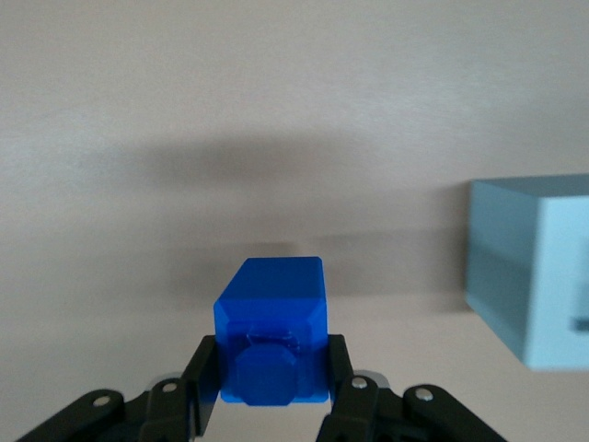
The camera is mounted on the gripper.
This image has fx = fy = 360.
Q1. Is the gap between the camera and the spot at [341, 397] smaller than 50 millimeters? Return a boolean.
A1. False

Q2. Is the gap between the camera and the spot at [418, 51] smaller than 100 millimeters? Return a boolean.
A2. False

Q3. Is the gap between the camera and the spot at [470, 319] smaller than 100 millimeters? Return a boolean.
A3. False

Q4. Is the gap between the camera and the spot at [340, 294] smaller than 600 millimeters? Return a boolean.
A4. True

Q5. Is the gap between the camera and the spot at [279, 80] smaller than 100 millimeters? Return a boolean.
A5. False

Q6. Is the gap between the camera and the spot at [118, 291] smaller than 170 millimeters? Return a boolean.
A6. False

